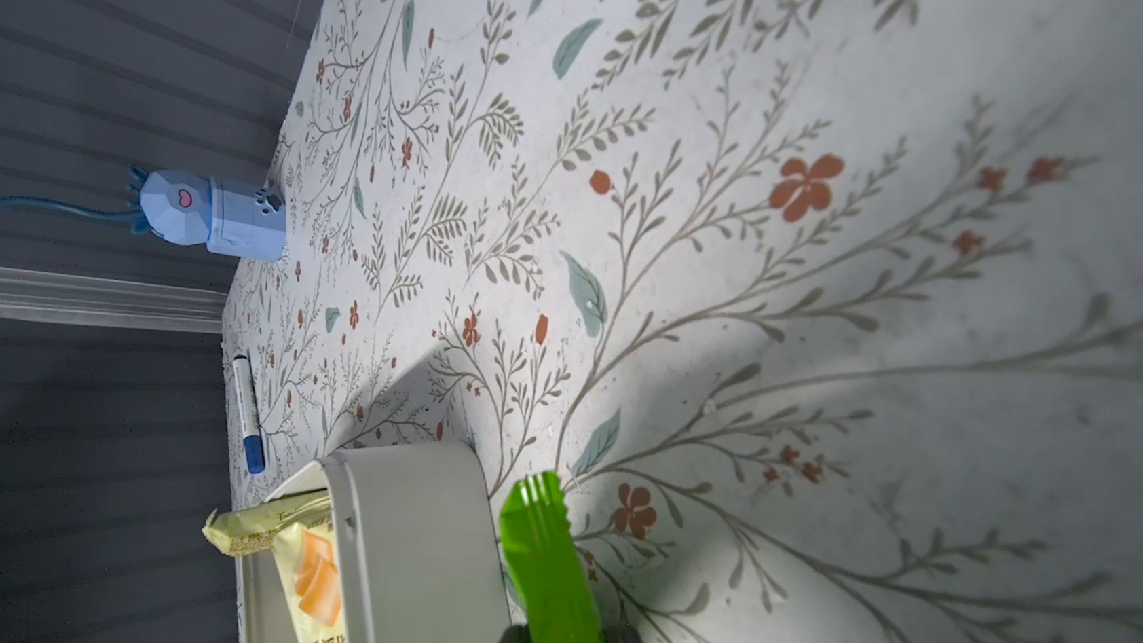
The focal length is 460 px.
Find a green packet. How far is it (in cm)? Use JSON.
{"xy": [550, 567], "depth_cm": 9.2}
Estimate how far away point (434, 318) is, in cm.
23.1
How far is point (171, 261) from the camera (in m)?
0.632
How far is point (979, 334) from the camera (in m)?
0.083
